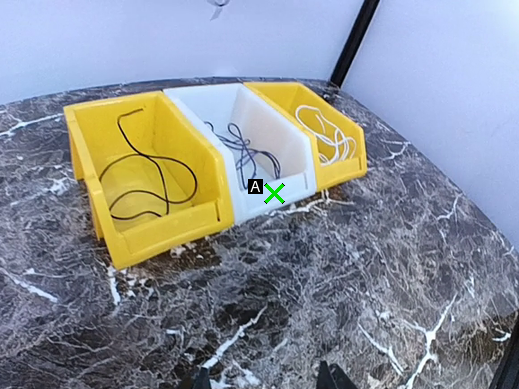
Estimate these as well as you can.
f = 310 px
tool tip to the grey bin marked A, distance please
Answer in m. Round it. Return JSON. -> {"value_m": 0.24}
